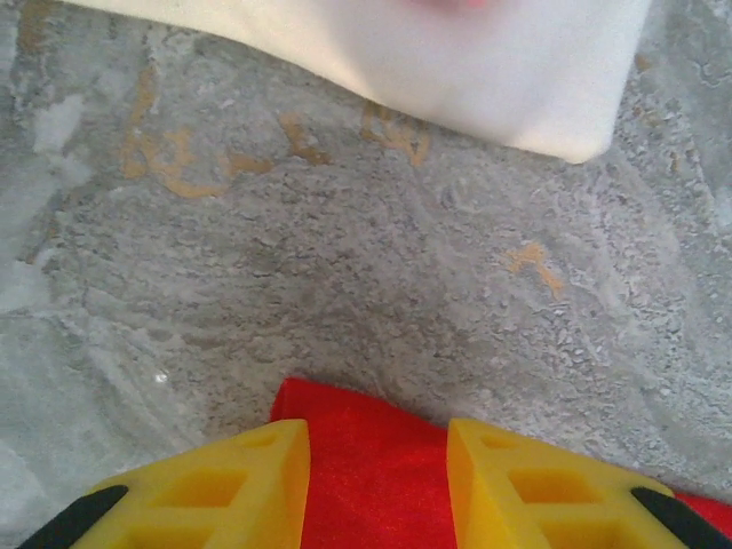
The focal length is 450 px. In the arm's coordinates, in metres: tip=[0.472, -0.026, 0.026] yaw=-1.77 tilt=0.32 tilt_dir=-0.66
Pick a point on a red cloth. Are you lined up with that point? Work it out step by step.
Red cloth: at (378, 492)
Where the gripper would land: (375, 436)
Gap right in the picture ≈ 0.000 m
Gap up in the picture ≈ -0.014 m
Picture right, in the arm's axes = (cos(yaw), sin(yaw)) = (cos(-1.77), sin(-1.77)) = (-0.198, -0.980)
Picture up, in the arm's axes = (-sin(yaw), cos(yaw)) = (0.980, -0.198)
Move = gap right × picture right + gap up × picture up = 0.000 × (-0.198, -0.980) + (-0.014) × (0.980, -0.198) = (-0.014, 0.003) m
Target = tip + move = (0.472, -0.026) + (-0.014, 0.003) = (0.458, -0.023) m
Distance to move = √((-0.014)² + 0.003²) = 0.014 m
Lined up (within 0.02 m)? 0.014 < 0.02, so yes
